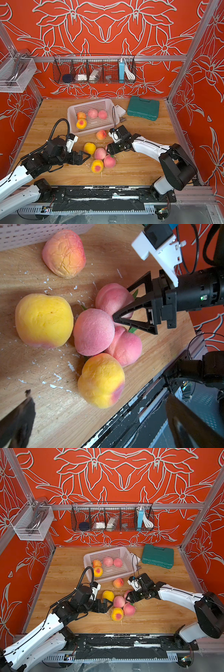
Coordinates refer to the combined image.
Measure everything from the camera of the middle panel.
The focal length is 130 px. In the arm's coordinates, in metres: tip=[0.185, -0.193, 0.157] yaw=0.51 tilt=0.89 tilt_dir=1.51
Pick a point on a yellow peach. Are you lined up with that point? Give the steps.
Yellow peach: at (43, 320)
Spot straight below the gripper: (49, 383)
Offset right in the picture ≈ -0.030 m
Offset up in the picture ≈ 0.077 m
Picture right, in the arm's axes = (cos(yaw), sin(yaw)) = (cos(0.51), sin(0.51)) = (0.873, 0.488)
Picture up, in the arm's axes = (-sin(yaw), cos(yaw)) = (-0.488, 0.873)
Move = offset right × picture right + offset up × picture up = -0.030 × (0.873, 0.488) + 0.077 × (-0.488, 0.873) = (-0.064, 0.053) m
Target = tip + move = (0.185, -0.193) + (-0.064, 0.053) = (0.121, -0.140) m
Length of the move = √((-0.064)² + 0.053²) = 0.083 m
Lined up (within 0.02 m)? 0.083 ≥ 0.02, so no
